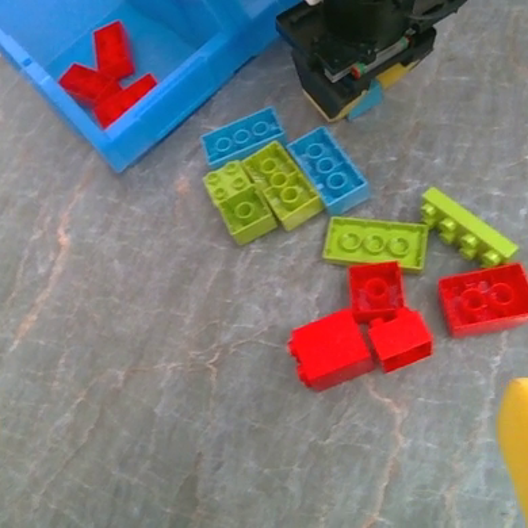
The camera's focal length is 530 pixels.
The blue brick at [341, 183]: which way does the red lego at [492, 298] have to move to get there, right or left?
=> left
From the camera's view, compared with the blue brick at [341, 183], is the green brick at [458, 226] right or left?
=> right
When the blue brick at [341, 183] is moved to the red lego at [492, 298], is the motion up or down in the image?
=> down
